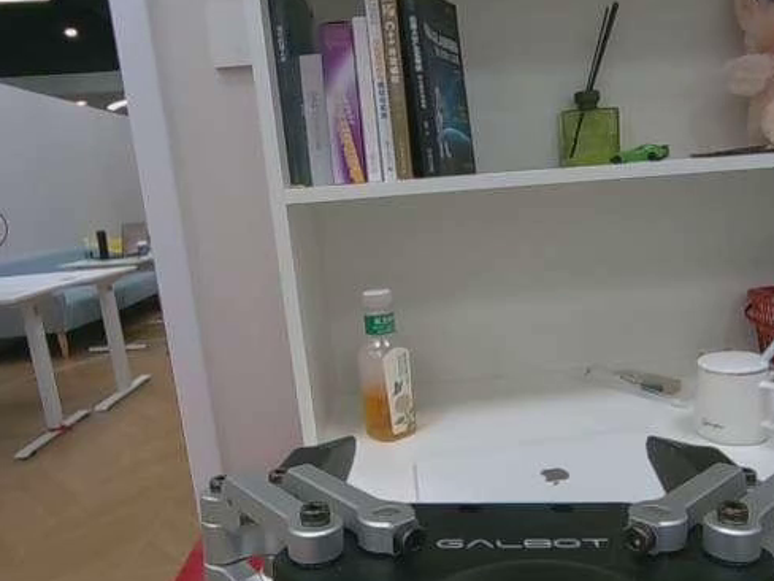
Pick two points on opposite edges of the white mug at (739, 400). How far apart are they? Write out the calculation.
Real span ≈ 11.0 cm
Opposite edges: (739, 353), (739, 443)
Span in pixels = 443 - 353 = 90 px
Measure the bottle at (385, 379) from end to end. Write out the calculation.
Real span ≈ 20.3 cm
Opposite edges: (378, 289), (391, 440)
Span in pixels = √((391 - 378)² + (440 - 289)²) = 152 px
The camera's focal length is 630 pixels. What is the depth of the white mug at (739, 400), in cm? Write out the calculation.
Distance = focal length × real span / span in pixels = 630 × 11.0 / 90 = 77.0 cm
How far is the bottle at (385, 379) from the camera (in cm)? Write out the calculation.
Distance = focal length × real span / span in pixels = 630 × 20.3 / 152 = 84.1 cm
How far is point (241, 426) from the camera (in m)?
1.05
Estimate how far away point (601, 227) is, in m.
1.04
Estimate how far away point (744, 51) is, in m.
1.00
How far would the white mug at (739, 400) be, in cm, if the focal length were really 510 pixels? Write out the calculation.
Distance = focal length × real span / span in pixels = 510 × 11.0 / 90 = 62.3 cm
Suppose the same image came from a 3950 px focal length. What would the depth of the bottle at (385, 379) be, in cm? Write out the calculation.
Distance = focal length × real span / span in pixels = 3950 × 20.3 / 152 = 527.5 cm
